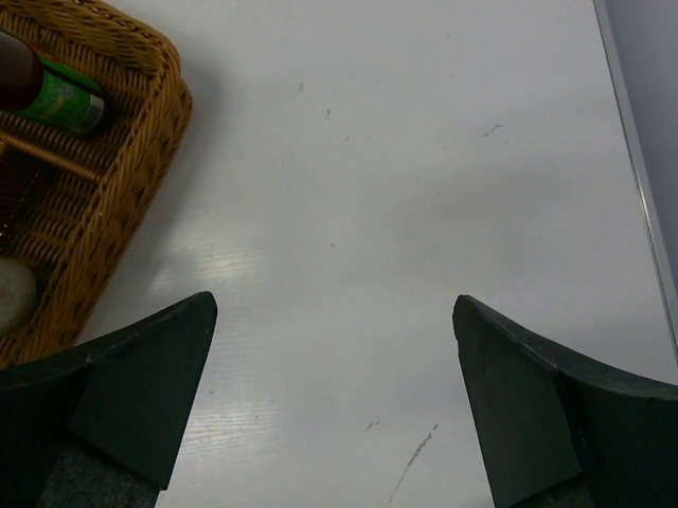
Question: Please identify which of the point at 393,19 and the tray at 117,213 is nearest the camera.
Answer: the tray at 117,213

Question: Judging from the image, how far is the tray at 117,213 from the point at 185,470? [inches]
Answer: 8.7in

Question: Along the viewing direction, how far away is the point at 632,260? [inches]
Answer: 14.4in

Question: What's the as-the-crow-flies distance from the point at 589,295 to the point at 280,389? [inches]
Answer: 11.1in

